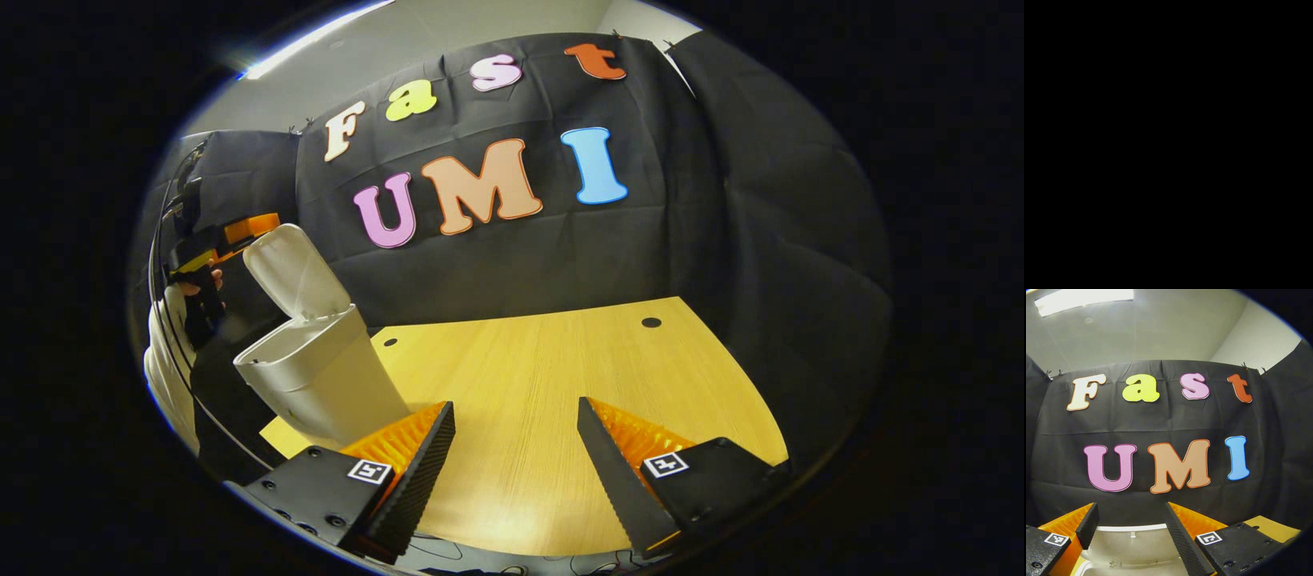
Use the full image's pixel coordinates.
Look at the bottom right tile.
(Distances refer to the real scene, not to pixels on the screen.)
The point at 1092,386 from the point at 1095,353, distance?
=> It's about 1284 mm.
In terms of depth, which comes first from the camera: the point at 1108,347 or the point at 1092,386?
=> It's the point at 1092,386.
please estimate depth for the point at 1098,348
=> Somewhere near 1393 mm.
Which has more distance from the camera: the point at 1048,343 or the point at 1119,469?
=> It would be the point at 1048,343.
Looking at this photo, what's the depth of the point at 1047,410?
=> Close to 642 mm.
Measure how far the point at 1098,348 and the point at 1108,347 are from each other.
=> I get 154 mm.
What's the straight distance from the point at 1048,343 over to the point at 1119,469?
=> About 2003 mm, straight-line.
